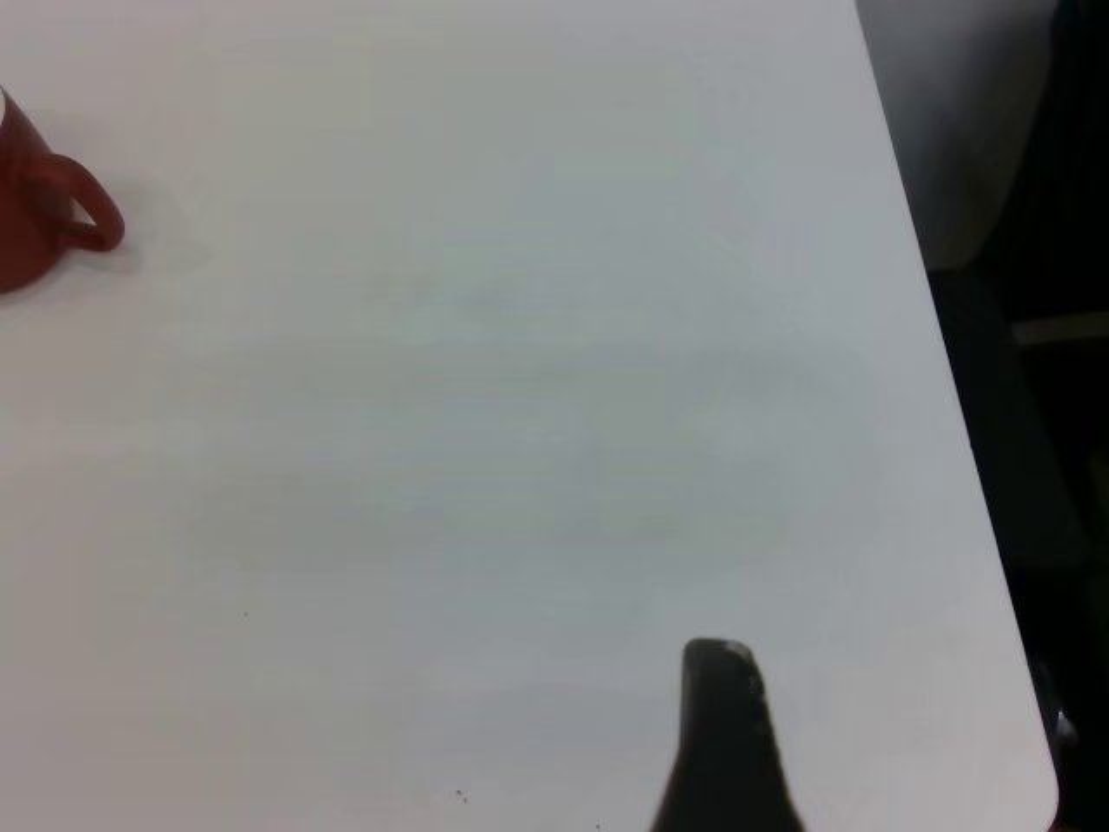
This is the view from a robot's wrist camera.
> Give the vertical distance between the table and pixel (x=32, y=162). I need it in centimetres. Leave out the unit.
8.5
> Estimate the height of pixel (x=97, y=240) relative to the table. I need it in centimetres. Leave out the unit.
2.2
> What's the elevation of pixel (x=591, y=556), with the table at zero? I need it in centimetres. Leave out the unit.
0.0
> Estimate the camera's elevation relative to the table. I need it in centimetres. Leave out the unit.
46.9
